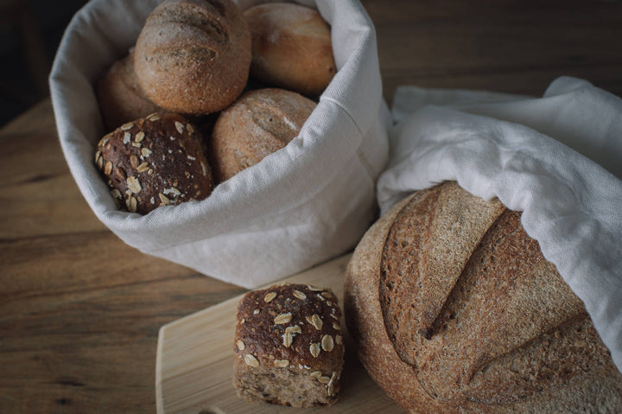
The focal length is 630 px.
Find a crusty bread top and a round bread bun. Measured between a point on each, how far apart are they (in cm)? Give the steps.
Crusty bread top: at (257, 129), depth ≈ 44.1 cm
Round bread bun: at (155, 163), depth ≈ 43.5 cm
Gap in the image plane ≈ 7.4 cm
Depth gap = 44.1 - 43.5 = 0.6 cm
Straight-line distance = √(gap in the image plane² + depth gap²) = √(7.4² + 0.6²) = 7.4 cm
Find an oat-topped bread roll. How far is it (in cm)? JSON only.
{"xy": [288, 346], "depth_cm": 40.3}
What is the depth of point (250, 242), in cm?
46.5
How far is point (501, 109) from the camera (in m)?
0.505
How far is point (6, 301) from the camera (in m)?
0.514
